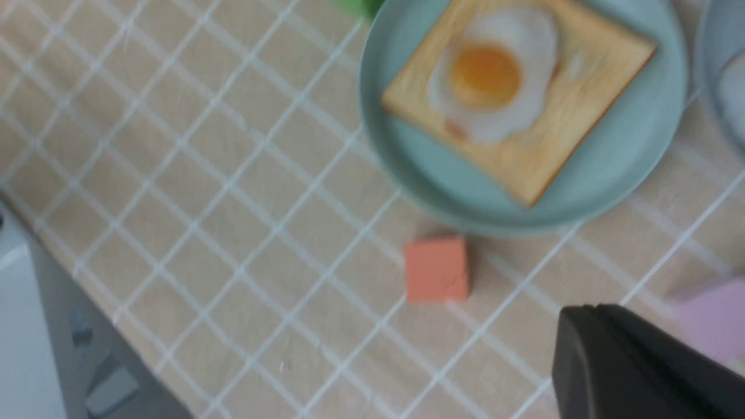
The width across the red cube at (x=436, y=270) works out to 35 millimeters.
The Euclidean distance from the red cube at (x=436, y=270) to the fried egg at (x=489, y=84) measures 112 millimeters.
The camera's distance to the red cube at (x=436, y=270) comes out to 299 millimeters.
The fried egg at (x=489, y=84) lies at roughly 307 millimeters from the camera.
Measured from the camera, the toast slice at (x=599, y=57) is 302 millimeters away.
